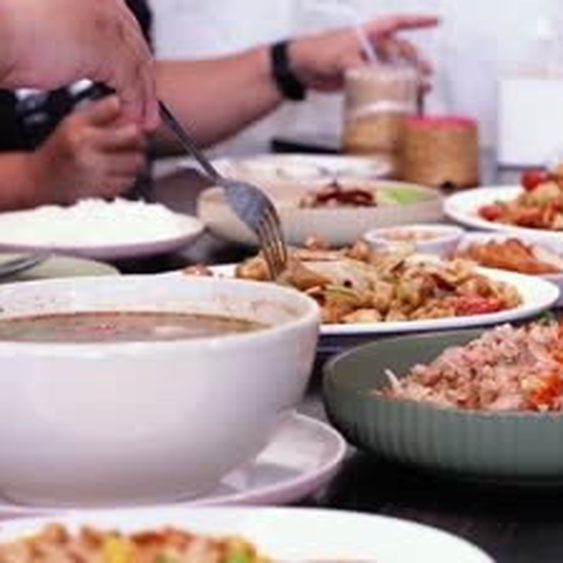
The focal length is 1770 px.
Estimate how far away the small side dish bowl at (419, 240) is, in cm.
223.4
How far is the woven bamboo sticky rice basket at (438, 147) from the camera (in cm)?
320.7
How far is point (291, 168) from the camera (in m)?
3.268
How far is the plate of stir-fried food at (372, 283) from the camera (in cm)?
183.8
